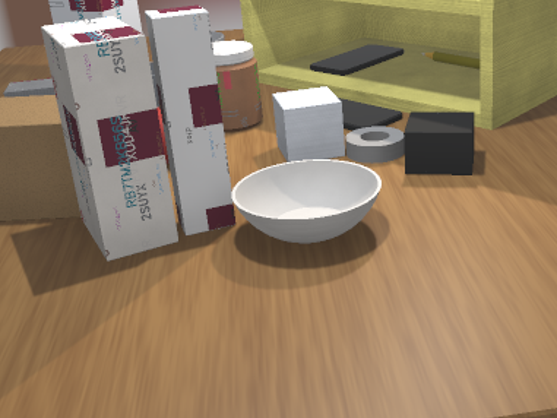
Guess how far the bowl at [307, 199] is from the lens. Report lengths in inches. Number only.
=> 29.3
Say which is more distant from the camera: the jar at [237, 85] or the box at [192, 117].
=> jar
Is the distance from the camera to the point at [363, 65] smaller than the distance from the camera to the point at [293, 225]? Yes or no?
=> no
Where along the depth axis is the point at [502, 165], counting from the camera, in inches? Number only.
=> 31.3
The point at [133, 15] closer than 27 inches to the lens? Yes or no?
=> no
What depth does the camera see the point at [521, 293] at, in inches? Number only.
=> 22.6
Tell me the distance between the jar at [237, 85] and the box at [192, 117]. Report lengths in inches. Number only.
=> 10.6
